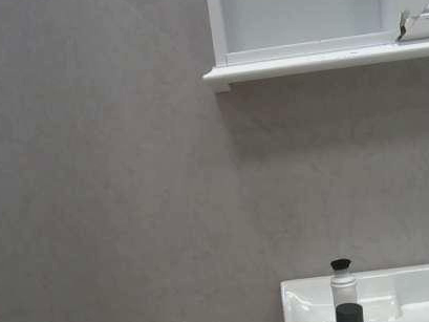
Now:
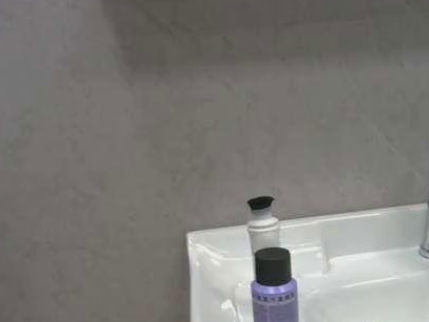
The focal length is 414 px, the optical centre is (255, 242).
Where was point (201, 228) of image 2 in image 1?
[293, 278]
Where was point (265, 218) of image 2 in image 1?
[345, 277]
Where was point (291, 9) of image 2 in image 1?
[365, 105]
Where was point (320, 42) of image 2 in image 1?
[390, 128]
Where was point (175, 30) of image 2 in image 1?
[274, 128]
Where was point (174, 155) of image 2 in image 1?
[271, 221]
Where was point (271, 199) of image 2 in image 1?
[349, 261]
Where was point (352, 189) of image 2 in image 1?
[422, 245]
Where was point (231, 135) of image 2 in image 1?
[317, 204]
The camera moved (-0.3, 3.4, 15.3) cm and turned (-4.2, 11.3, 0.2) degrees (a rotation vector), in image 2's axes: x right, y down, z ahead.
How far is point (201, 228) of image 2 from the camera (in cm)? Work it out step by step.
In image 1: (293, 278)
Lens distortion: small
Corrected for the turn = (293, 278) rotated by (4.2, -11.3, -0.2) degrees = (211, 248)
Disparity in y = 248 - 228 = 20 px
Pixels from centre = 248 - 242 = 6 px
Depth = (focal length * move down - pixels from centre * move ahead) / disparity = (414 * 3.4 - 6 * 15.3) / 20 = (1407.6 - 91.8) / 20 = 1315.8 / 20 = 65.8 cm
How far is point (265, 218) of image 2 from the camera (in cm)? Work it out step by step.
In image 1: (345, 277)
Lens distortion: small
Corrected for the turn = (345, 277) rotated by (4.2, -11.3, -0.2) degrees = (262, 246)
Disparity in y = 246 - 218 = 28 px
Pixels from centre = 246 - 242 = 4 px
Depth = (focal length * move down - pixels from centre * move ahead) / disparity = (414 * 3.4 - 4 * 15.3) / 28 = (1407.6 - 61.2) / 28 = 1346.4 / 28 = 48.1 cm
